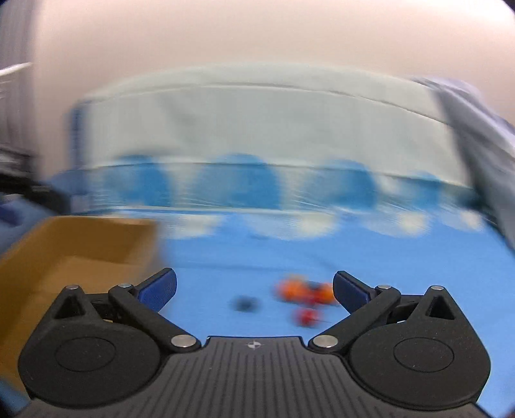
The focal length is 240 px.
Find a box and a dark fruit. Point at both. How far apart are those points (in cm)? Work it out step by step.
Box: at (80, 244), depth ≈ 41.0 cm
Dark fruit: at (245, 302), depth ≈ 38.7 cm
Difference in the image plane ≈ 36.0 cm
Depth difference = 41.0 - 38.7 = 2.3 cm
Total distance = √(difference in the image plane² + depth difference²) = √(36.0² + 2.3²) = 36.1 cm
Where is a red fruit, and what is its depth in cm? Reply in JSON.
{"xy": [307, 317], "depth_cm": 33.1}
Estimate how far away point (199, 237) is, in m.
0.565
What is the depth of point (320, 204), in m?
0.666
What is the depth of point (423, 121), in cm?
59.9
